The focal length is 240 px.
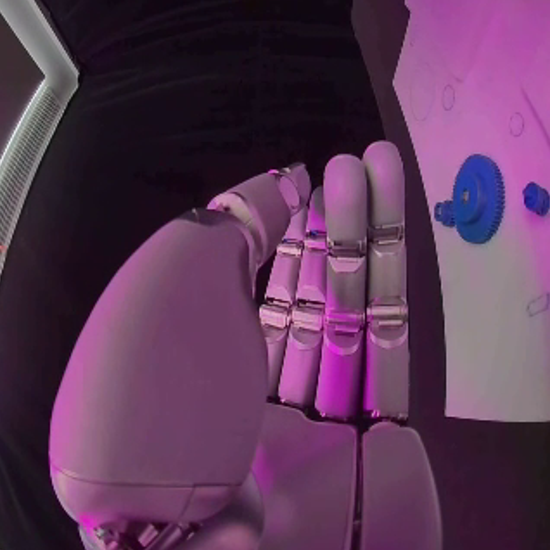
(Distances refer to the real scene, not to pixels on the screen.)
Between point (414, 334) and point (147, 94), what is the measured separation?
3.945ft

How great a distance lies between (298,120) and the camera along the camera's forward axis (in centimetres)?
73.7

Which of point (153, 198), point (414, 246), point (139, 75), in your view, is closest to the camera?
point (414, 246)

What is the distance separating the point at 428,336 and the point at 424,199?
132 mm

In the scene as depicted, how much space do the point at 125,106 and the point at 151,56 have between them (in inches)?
11.25

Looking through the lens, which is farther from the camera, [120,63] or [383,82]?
[120,63]

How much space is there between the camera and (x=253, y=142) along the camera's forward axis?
2.403 feet

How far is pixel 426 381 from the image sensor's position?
0.25 meters

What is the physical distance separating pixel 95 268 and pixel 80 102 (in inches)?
39.70

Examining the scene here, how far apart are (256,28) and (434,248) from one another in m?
1.08

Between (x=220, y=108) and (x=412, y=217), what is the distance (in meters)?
0.76

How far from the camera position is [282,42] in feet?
2.64

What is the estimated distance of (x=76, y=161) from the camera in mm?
808

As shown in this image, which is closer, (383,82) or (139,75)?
(383,82)

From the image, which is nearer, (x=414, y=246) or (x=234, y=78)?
(x=414, y=246)

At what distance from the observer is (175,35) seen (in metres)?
0.90

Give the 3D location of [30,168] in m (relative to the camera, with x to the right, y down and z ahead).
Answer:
(-1.361, -0.486, 0.785)

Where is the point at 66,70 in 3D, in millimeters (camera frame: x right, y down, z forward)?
(-1382, -1155, 930)

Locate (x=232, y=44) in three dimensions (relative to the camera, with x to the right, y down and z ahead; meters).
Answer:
(-0.154, -0.826, 0.835)

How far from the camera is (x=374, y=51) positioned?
364 mm

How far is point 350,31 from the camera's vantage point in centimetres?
78.6

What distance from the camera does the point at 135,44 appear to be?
36.41 inches

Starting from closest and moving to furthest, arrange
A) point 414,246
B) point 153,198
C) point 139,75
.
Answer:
point 414,246 → point 153,198 → point 139,75
